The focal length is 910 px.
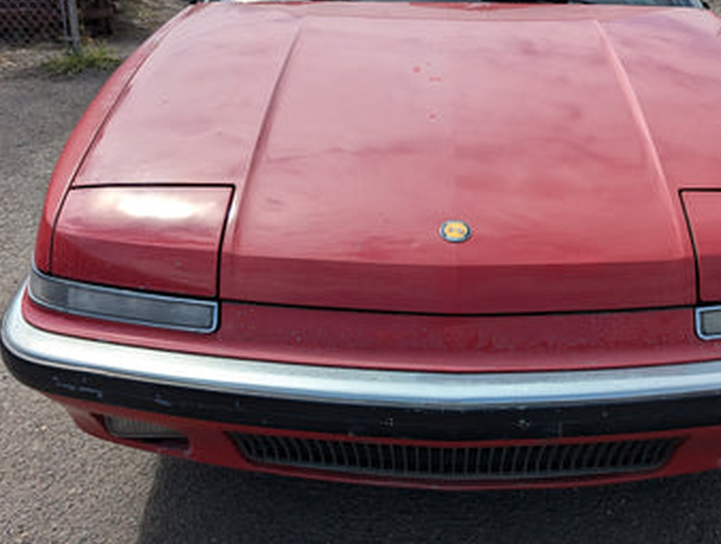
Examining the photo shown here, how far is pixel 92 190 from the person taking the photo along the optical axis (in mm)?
1941

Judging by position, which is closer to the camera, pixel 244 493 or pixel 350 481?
pixel 350 481

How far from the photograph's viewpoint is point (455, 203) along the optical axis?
5.82 feet

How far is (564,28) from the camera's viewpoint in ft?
8.18

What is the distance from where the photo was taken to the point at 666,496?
231 cm

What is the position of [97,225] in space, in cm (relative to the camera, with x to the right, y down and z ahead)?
(-53, -10, 186)

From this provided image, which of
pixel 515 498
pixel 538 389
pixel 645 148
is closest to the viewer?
pixel 538 389

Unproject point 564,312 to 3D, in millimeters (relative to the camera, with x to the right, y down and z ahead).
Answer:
(382, 76, 1684)

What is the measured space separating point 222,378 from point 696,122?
46.9 inches

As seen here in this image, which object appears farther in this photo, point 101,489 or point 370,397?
point 101,489

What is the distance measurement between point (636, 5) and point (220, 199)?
1625mm

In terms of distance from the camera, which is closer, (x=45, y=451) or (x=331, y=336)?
(x=331, y=336)

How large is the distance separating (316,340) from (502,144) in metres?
0.60

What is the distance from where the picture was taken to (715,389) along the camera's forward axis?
5.37ft

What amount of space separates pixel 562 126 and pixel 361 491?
1064mm

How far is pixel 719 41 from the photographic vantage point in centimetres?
245

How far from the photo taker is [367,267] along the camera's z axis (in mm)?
1705

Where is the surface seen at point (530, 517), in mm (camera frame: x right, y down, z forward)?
(421, 606, 2256)

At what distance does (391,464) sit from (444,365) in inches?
10.8

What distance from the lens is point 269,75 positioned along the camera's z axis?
225 centimetres

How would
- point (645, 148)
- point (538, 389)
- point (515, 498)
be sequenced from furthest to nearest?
1. point (515, 498)
2. point (645, 148)
3. point (538, 389)

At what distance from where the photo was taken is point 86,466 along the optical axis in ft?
8.30

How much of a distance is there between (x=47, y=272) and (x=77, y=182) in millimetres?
206
